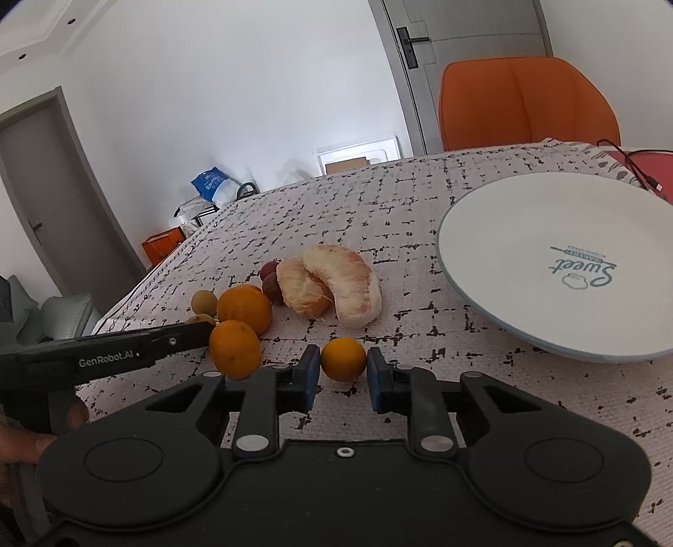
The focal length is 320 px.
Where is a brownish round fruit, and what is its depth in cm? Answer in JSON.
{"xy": [269, 287], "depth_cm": 24.8}
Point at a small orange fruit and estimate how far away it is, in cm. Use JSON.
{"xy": [234, 344], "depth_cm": 19.1}
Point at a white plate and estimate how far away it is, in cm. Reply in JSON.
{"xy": [566, 259], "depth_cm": 18.7}
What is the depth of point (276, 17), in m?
1.252
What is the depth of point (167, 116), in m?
1.716
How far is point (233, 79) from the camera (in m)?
1.522
